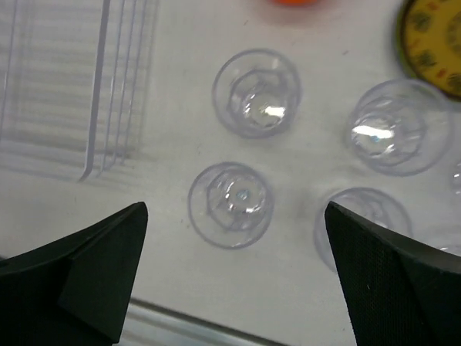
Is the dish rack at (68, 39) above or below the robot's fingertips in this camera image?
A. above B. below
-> A.
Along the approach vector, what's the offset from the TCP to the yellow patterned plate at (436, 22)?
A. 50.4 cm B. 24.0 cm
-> B.
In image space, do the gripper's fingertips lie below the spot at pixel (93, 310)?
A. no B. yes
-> A.
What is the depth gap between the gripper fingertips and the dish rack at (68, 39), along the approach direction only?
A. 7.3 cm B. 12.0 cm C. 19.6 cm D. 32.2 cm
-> D.
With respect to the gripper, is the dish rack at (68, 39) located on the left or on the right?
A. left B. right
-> A.
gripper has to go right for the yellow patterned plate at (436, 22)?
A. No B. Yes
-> B.
